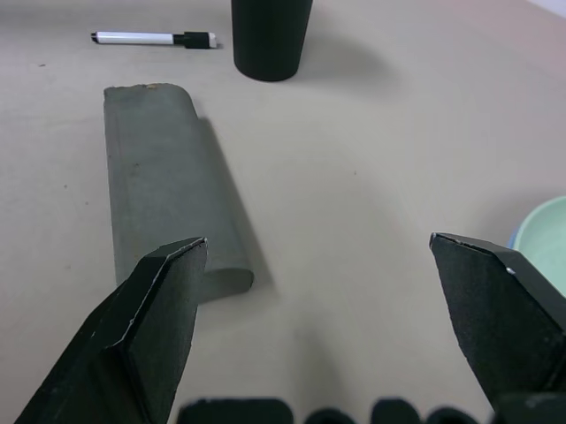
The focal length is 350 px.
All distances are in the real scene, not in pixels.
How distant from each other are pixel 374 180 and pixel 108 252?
0.169 m

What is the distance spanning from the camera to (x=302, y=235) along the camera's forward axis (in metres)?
0.199

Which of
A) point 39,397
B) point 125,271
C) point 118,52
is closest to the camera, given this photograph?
point 39,397

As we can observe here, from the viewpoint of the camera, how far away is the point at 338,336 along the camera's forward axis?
165 millimetres

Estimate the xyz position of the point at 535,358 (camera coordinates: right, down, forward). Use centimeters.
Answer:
(4.7, 2.7, 6.3)

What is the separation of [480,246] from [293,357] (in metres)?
0.103

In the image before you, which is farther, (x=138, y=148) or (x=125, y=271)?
(x=138, y=148)

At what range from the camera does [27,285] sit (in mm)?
161

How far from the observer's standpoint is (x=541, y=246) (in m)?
0.209

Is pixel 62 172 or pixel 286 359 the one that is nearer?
pixel 286 359

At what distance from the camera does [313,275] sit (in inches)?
7.25

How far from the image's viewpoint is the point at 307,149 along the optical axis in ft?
0.812

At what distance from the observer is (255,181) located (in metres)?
0.220

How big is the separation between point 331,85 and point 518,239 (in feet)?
0.648

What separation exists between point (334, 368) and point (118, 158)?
0.151 m

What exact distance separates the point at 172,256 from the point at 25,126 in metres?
0.217

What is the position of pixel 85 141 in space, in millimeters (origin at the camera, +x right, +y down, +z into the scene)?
(-127, -46, 228)

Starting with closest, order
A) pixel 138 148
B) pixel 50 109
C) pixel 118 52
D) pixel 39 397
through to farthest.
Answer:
pixel 39 397 < pixel 138 148 < pixel 50 109 < pixel 118 52

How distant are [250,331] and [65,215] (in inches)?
4.73

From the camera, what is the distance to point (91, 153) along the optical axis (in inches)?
8.76

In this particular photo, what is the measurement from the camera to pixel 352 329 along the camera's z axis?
0.168 meters

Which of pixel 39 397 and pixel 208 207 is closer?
pixel 39 397

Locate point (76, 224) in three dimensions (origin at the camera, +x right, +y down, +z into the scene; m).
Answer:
(-0.109, 0.007, 0.187)
